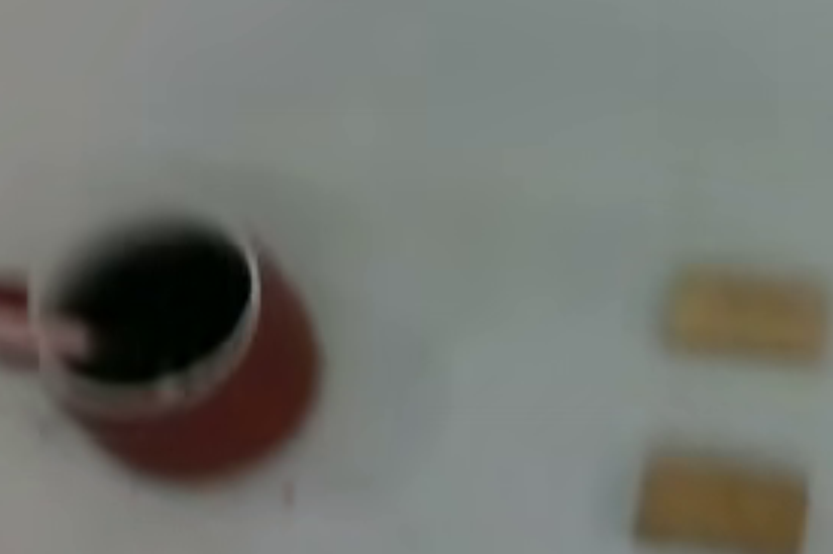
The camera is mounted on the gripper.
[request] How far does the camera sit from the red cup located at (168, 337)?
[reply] 67.9cm
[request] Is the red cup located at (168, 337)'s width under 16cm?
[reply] Yes
